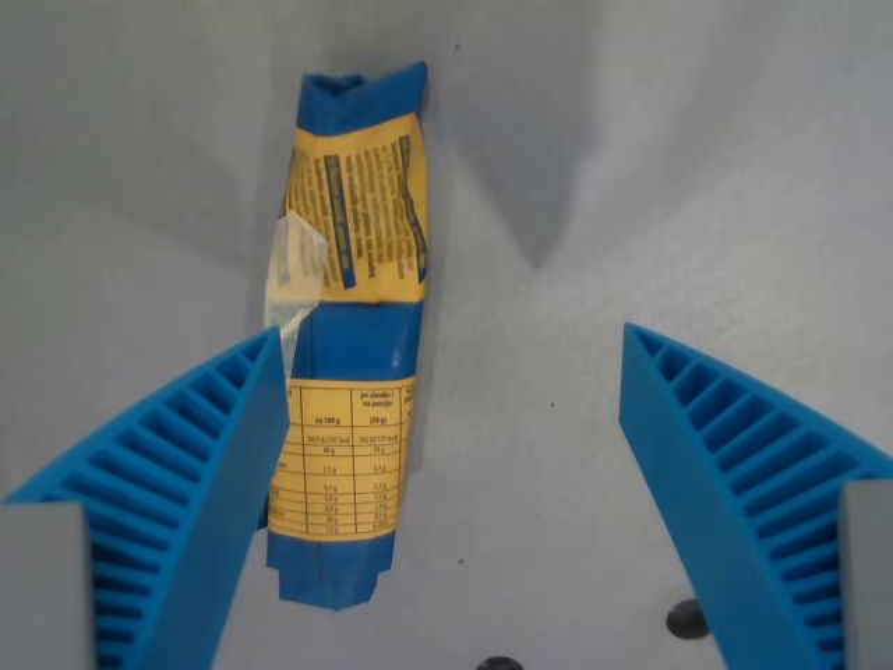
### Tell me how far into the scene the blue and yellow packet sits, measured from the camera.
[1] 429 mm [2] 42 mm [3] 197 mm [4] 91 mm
3

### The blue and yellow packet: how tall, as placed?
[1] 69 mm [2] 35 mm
2

